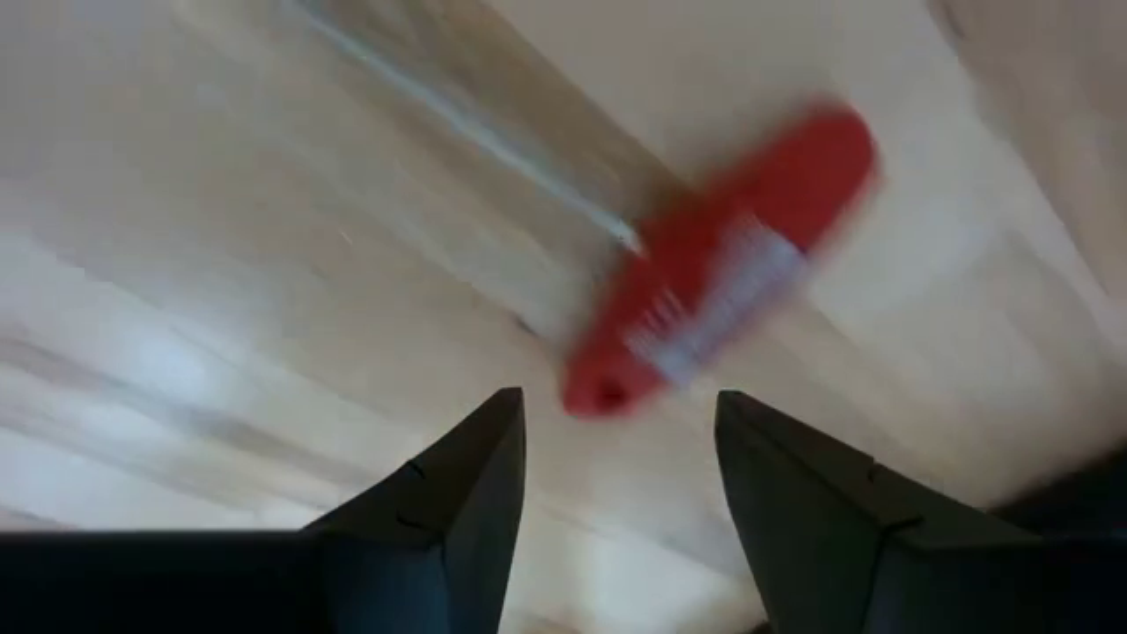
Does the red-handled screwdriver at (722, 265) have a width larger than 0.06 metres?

no

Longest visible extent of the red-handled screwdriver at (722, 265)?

close to 0.082 metres

